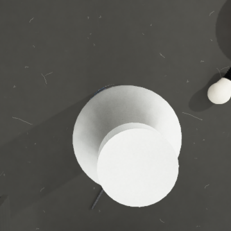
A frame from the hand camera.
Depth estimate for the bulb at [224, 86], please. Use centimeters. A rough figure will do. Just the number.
22
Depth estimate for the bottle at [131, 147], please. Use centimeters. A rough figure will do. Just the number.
9
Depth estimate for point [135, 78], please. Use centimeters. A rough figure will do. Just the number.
24
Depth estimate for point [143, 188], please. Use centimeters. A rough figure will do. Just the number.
9
